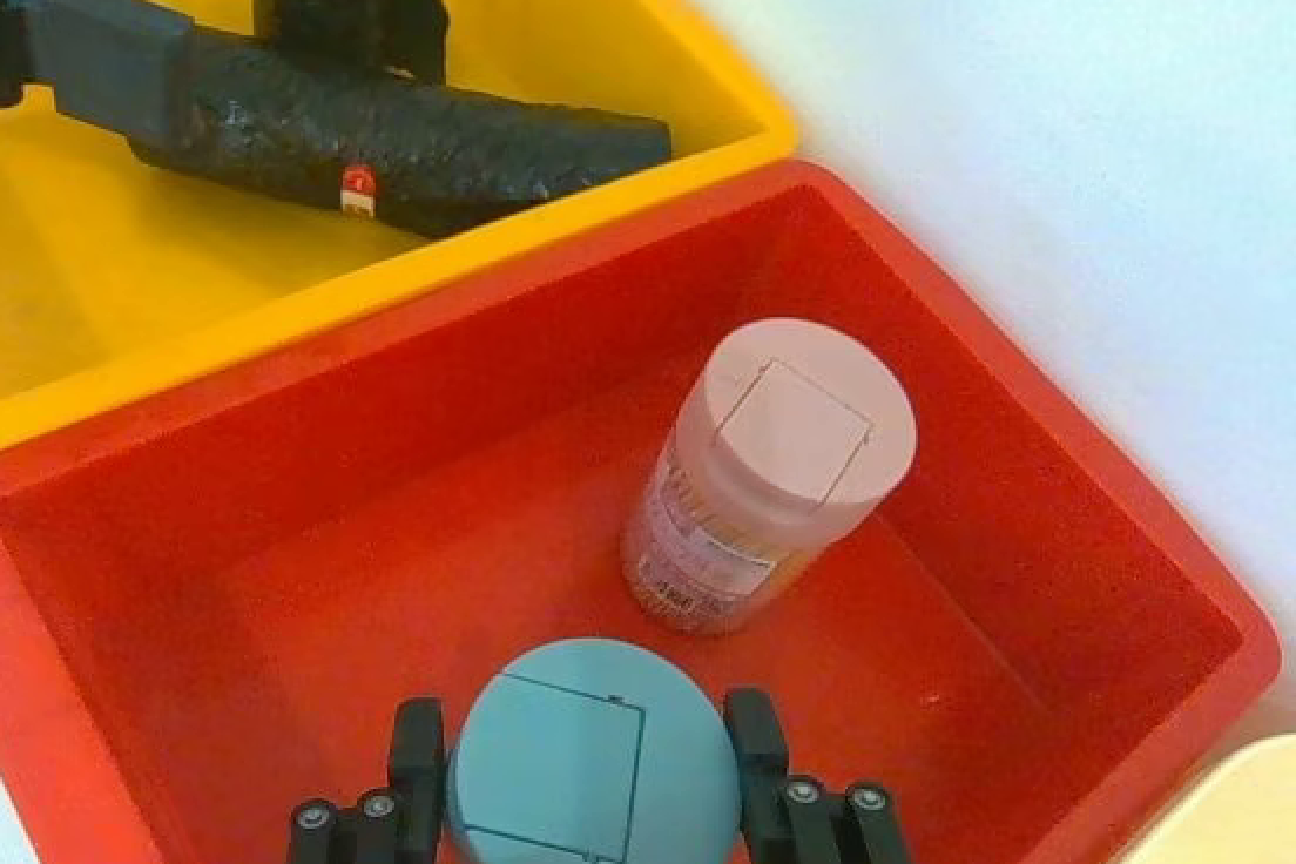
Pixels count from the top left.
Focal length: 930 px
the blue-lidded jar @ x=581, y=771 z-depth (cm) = 15.3
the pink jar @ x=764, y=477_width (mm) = 45
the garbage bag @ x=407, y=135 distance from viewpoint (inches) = 11.0
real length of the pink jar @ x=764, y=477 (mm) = 86
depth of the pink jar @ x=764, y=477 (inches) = 7.5
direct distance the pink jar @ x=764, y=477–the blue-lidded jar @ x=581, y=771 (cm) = 7.5
